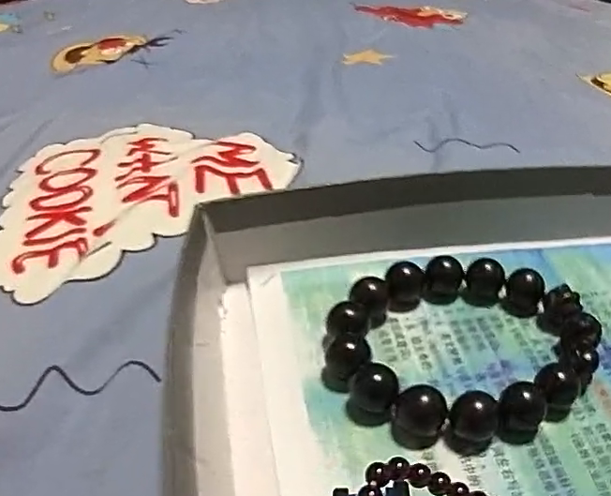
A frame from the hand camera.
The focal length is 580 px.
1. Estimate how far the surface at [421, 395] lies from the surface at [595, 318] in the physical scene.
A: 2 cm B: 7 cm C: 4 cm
B
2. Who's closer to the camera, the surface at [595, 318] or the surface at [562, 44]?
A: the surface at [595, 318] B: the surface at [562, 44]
A
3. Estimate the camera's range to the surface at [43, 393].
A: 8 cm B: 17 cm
B
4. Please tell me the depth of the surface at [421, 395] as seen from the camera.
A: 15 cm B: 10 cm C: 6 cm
A
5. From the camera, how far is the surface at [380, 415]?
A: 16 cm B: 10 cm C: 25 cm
A
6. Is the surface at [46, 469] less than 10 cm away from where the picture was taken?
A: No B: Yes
A
